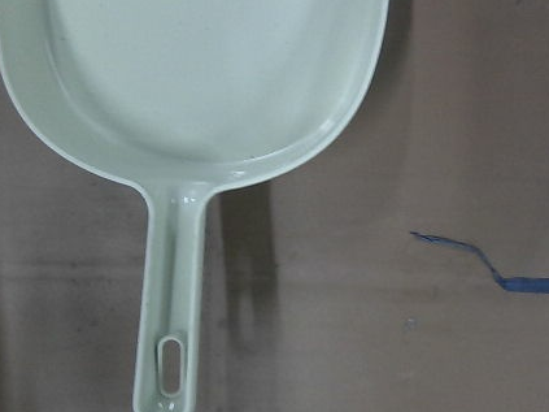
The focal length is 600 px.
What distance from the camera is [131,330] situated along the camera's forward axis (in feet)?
1.35

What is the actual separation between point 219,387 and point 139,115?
7.42 inches

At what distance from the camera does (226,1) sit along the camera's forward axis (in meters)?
0.39

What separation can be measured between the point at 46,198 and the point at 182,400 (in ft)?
0.57

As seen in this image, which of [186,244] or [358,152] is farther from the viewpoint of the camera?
[358,152]

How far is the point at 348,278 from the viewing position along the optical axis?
15.65 inches

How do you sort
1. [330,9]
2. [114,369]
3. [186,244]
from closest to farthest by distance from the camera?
[186,244] < [330,9] < [114,369]

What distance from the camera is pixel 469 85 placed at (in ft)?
1.26

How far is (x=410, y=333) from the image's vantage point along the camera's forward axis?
15.60 inches

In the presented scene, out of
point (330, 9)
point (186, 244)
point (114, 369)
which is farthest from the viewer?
point (114, 369)

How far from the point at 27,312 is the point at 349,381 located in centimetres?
22.1

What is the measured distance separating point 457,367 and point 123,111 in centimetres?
27.7

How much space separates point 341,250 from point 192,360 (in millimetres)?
128

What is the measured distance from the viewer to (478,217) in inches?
15.27

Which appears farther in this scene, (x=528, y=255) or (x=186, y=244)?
(x=528, y=255)

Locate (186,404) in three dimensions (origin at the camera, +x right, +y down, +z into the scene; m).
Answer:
(-0.046, 0.103, 0.314)

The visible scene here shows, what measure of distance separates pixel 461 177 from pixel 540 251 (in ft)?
0.24

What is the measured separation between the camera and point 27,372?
42.0cm

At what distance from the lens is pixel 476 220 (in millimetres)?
388

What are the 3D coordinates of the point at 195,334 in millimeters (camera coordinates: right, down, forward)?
(-42, 69, 324)

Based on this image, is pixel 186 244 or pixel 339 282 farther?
pixel 339 282

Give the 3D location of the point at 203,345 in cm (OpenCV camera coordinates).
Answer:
(-4.8, 9.4, 40.9)

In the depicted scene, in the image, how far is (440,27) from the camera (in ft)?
1.25
